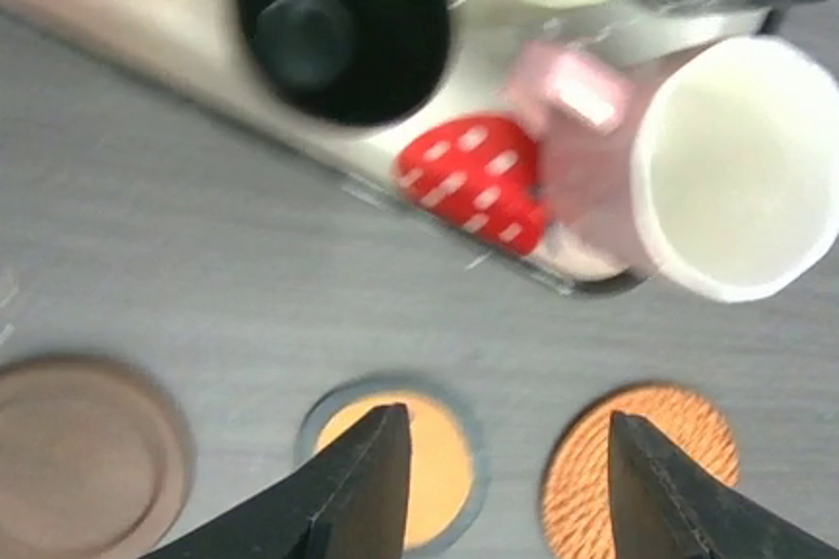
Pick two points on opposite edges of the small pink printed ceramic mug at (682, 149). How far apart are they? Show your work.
True size ~ 7.3 cm
Edges: (680, 52), (686, 287)
Size in pixels = sqrt((686 - 680)**2 + (287 - 52)**2) = 235 px
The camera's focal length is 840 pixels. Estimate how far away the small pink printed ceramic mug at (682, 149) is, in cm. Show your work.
Depth = focal length * true size / size in pixels = 840 * 7.3 / 235 = 26.1 cm
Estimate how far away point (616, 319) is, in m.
0.40
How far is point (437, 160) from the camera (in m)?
0.35
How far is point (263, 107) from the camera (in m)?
0.32
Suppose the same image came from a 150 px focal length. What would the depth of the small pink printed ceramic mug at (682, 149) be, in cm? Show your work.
Depth = focal length * true size / size in pixels = 150 * 7.3 / 235 = 4.7 cm
